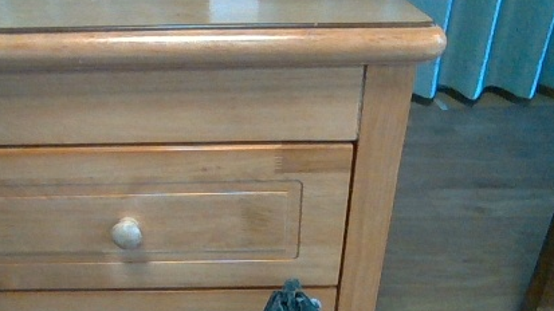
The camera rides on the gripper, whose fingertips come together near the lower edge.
The approach depth from the fingertips to the drawer seen at x=120, y=215 is about 301 mm.
In this image, the drawer seen at x=120, y=215 sits on the gripper's left.
